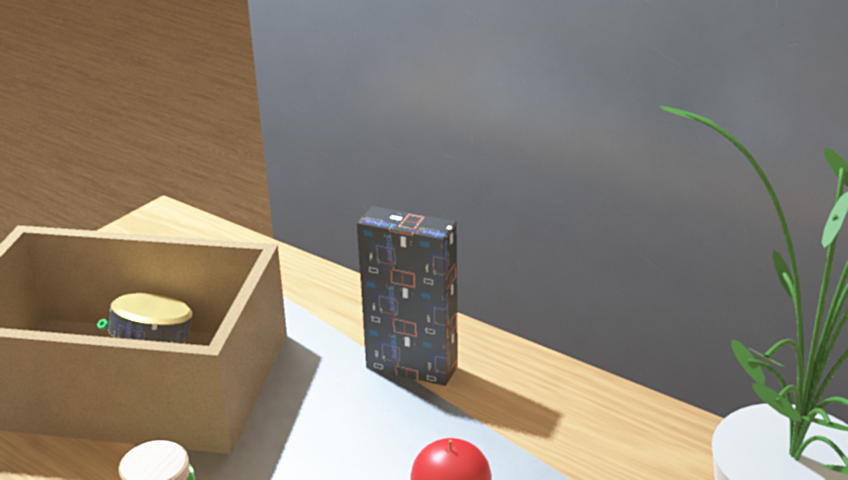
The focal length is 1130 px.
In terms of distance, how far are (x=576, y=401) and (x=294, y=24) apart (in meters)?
0.701

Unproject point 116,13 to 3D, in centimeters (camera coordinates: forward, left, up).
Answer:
(479.9, 130.5, 96.1)

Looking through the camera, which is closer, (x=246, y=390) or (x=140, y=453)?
(x=140, y=453)

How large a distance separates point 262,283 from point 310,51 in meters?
0.507

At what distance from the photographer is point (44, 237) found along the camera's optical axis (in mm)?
1246

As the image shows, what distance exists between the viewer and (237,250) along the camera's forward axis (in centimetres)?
121.0

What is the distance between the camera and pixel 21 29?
4659mm

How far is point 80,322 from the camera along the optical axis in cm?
130.0

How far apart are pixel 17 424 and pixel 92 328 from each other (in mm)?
178

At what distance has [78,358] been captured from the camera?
107.5 centimetres

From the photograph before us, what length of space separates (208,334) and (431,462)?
1.260 ft

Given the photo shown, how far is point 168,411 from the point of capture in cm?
109.0

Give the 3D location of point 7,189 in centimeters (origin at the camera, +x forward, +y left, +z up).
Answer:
(345.2, 127.1, 15.4)

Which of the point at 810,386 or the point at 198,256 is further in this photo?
the point at 198,256

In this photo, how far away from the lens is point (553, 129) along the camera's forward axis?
1373 mm

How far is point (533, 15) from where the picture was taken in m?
1.319

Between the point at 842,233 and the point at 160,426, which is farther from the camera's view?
the point at 842,233
